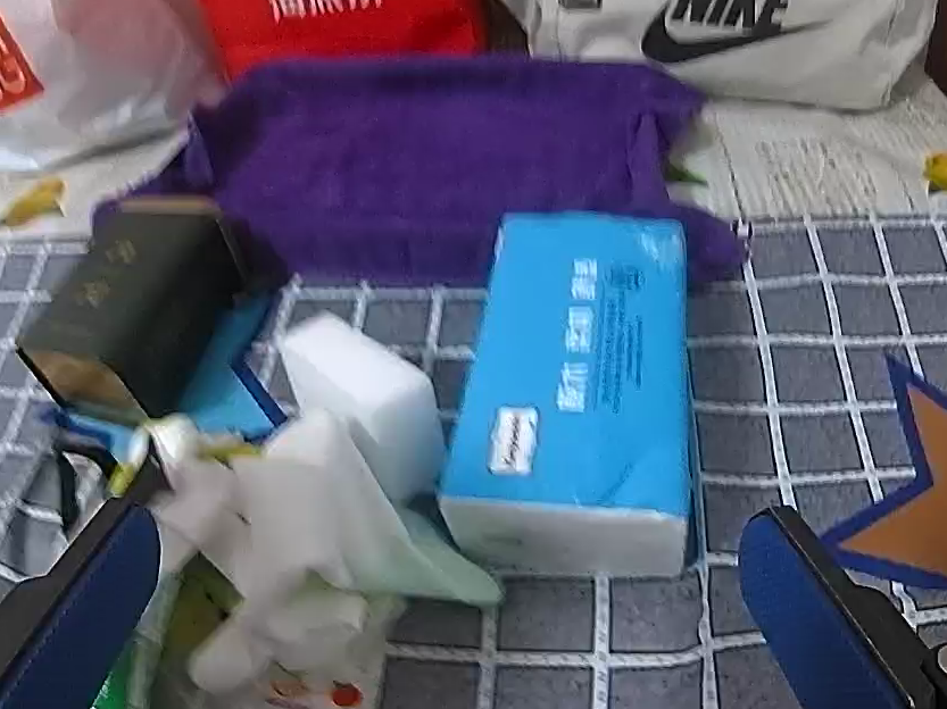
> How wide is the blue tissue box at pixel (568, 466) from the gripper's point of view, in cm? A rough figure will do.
9 cm
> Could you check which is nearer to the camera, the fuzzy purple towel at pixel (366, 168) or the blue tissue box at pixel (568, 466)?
the blue tissue box
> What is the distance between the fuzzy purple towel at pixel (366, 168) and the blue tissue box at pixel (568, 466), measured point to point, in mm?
300 mm
